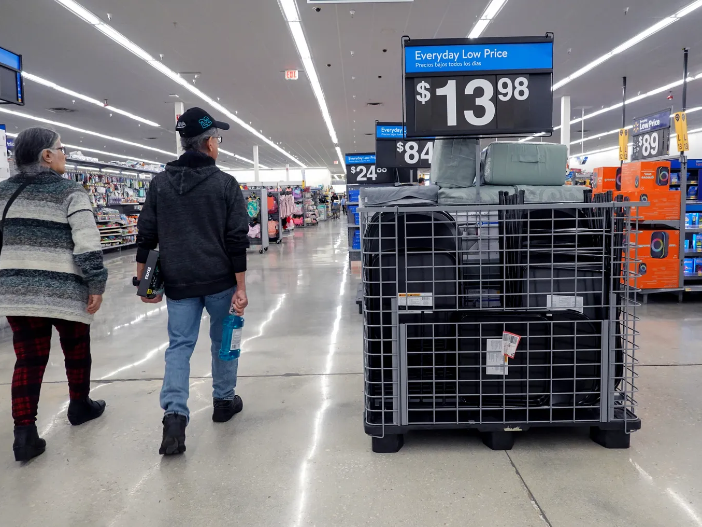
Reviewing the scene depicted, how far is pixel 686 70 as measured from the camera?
407 inches

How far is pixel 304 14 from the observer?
8.47m

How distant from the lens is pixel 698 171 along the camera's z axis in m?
5.68

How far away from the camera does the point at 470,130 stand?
2.50 meters

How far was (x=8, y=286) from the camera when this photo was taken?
220 cm

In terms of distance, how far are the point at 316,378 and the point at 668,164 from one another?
4.77m

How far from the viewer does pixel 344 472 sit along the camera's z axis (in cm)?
201

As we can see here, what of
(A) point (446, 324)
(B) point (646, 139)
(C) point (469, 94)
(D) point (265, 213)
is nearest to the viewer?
(A) point (446, 324)

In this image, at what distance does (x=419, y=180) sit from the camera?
8584 millimetres

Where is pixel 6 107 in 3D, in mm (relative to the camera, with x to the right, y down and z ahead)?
(-11183, -5073, 16137)

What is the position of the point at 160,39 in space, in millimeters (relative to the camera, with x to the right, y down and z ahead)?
(-3693, -4357, 9613)

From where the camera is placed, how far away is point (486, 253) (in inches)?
93.3

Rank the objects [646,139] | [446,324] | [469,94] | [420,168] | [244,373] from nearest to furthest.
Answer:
[446,324] < [469,94] < [244,373] < [420,168] < [646,139]

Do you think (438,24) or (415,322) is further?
(438,24)

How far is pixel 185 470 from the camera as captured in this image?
2.07 metres

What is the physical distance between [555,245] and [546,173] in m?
0.55

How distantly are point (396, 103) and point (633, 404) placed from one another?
594 inches

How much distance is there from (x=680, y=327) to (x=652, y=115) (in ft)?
19.9

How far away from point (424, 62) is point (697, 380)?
2476mm

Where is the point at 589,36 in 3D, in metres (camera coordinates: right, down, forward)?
(4.71, -4.48, 9.63)

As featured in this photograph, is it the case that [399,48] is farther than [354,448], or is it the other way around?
[399,48]

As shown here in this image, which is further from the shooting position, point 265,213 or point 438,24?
point 265,213

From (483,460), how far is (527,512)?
1.19ft
